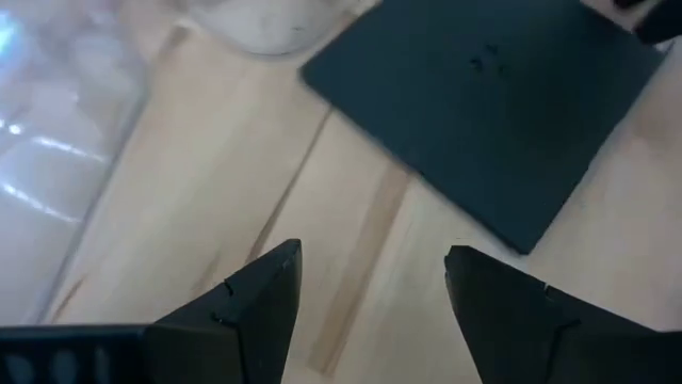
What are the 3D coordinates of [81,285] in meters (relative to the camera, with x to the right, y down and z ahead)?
(-0.112, 0.038, 0.146)

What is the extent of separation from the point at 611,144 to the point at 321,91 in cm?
15.2

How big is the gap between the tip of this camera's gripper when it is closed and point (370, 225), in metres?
0.049

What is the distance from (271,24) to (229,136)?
0.072 meters

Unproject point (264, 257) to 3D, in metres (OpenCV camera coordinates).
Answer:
(-0.021, 0.016, 0.090)

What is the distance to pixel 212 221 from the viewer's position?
0.161 m

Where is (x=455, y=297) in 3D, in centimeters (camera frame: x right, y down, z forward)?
(3.2, 2.9, 9.7)

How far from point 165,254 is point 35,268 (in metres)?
0.053

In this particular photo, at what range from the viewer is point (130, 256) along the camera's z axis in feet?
0.500

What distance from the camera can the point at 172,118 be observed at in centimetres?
17.9

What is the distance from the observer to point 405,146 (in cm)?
16.8

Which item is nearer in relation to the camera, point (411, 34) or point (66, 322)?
point (66, 322)

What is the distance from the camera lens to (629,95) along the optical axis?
183 millimetres

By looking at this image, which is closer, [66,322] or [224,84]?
[66,322]

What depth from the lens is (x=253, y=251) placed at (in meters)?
0.154

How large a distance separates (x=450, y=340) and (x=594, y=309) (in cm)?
8.9

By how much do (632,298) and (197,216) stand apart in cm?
20.0

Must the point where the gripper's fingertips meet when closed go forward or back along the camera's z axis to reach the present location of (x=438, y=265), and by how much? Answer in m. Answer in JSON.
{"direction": "forward", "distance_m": 0.044}

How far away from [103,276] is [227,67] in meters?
0.120

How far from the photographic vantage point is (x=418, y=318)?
146 mm

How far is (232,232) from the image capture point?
15.8cm

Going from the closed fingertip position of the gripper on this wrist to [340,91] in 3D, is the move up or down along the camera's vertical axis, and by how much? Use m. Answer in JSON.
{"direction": "up", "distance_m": 0.073}

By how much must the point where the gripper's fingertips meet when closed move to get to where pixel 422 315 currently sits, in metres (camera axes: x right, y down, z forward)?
(0.023, 0.032, 0.037)

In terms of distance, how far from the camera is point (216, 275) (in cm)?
15.0
